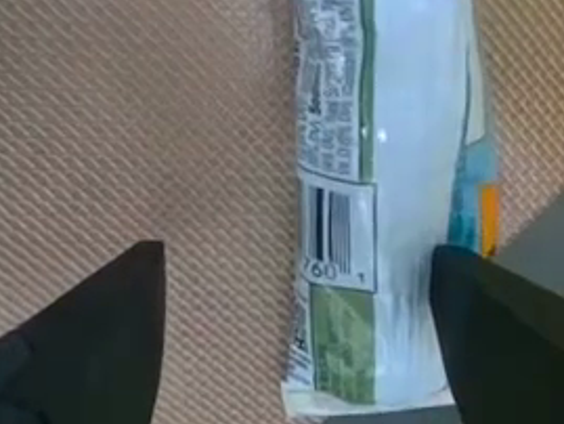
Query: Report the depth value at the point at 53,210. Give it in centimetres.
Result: Approximately 11.4 centimetres.
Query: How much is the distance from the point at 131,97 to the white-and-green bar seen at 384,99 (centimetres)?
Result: 4.2 centimetres
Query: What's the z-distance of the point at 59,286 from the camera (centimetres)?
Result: Roughly 11.8 centimetres from the viewpoint.
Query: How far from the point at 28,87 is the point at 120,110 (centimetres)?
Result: Approximately 1.5 centimetres.
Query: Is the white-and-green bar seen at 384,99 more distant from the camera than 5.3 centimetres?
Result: yes
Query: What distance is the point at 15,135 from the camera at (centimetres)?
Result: Looks like 10.9 centimetres.
